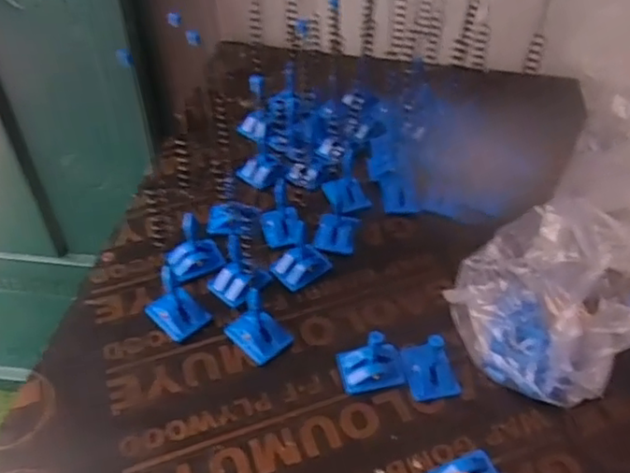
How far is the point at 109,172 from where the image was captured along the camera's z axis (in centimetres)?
88.1

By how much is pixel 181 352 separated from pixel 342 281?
0.145 meters

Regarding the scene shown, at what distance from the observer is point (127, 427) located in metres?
0.438

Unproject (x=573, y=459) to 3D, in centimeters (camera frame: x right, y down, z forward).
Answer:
(17.4, 15.0, 42.1)

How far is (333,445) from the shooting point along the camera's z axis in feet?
1.409

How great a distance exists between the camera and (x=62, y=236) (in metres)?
1.006

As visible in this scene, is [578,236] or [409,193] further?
[409,193]

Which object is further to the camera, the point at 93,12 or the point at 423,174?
the point at 93,12

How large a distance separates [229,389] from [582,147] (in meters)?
0.394

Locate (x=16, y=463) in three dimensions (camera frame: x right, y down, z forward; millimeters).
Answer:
(-197, 149, 411)

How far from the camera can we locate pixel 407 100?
707 millimetres

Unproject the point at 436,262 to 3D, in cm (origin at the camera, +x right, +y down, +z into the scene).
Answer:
(10.6, 2.3, 54.8)

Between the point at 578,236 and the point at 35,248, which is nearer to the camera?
the point at 578,236

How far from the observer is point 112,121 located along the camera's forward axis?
0.814 m

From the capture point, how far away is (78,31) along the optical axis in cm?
75.1

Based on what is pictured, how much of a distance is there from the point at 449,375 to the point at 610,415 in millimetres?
117

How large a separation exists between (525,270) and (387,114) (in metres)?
0.291

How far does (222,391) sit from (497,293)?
8.58 inches

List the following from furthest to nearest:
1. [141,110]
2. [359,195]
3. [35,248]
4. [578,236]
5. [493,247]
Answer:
[35,248] > [141,110] > [359,195] > [493,247] > [578,236]

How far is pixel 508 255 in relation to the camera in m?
0.484

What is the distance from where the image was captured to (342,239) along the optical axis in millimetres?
551

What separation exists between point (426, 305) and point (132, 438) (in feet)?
0.810

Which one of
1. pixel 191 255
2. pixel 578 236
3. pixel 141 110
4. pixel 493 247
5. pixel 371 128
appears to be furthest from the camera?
pixel 141 110
